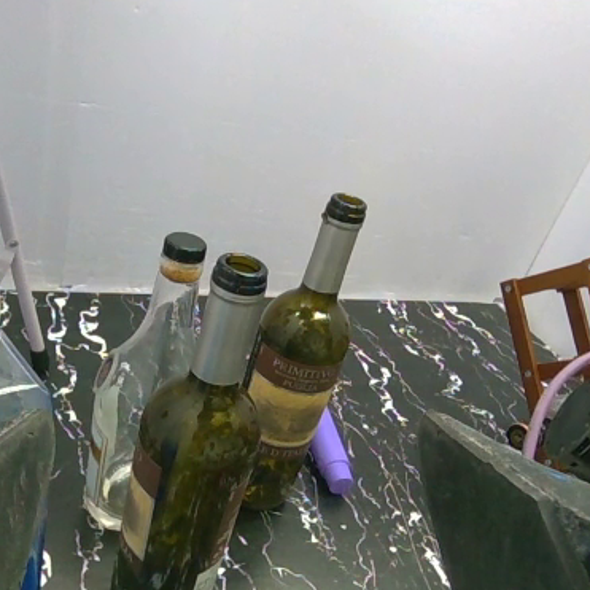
width of the black cap seen at x=242, y=274?
A) 0.8 centimetres B) 2.7 centimetres C) 1.4 centimetres D) 0.4 centimetres
=> B
How long would a straight line from the black cap seen at x=242, y=274 to the wine bottle seen at x=196, y=449 be?
A) 10.6 centimetres B) 19.5 centimetres
=> A
camera to the wine bottle seen at x=196, y=449 distance pls
A) 73.8 centimetres B) 35.4 centimetres C) 106.7 centimetres D) 51.1 centimetres
=> B
